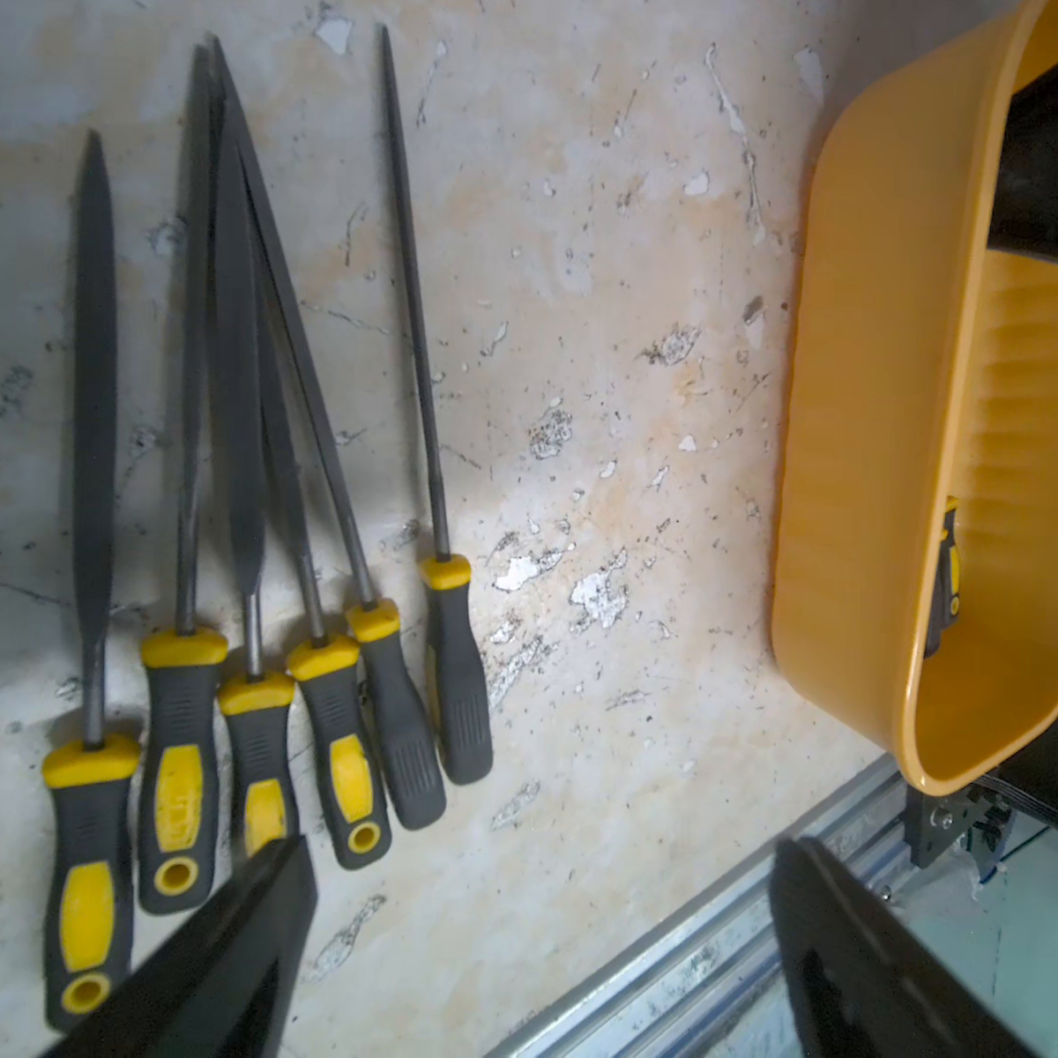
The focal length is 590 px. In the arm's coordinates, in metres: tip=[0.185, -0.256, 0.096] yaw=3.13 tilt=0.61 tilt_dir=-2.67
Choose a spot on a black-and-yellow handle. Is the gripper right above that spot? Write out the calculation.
Black-and-yellow handle: at (89, 912)
Spot straight below the gripper: (413, 691)
Error right in the image ≈ -0.073 m
Error up in the image ≈ -0.033 m
Image right, in the arm's axes = (cos(yaw), sin(yaw)) = (cos(3.13), sin(3.13)) = (-1.000, 0.012)
Image up, in the arm's axes = (-sin(yaw), cos(yaw)) = (-0.012, -1.000)
Move = error right * image right + error up * image up = -0.073 * (-1.000, 0.012) + (-0.033) * (-0.012, -1.000) = (0.073, 0.032) m
Target = tip + move = (0.185, -0.256) + (0.073, 0.032) = (0.258, -0.224) m
Distance to move = sqrt(0.073^2 + 0.032^2) = 0.080 m
Lined up (within 0.02 m)? 0.080 >= 0.02, so no
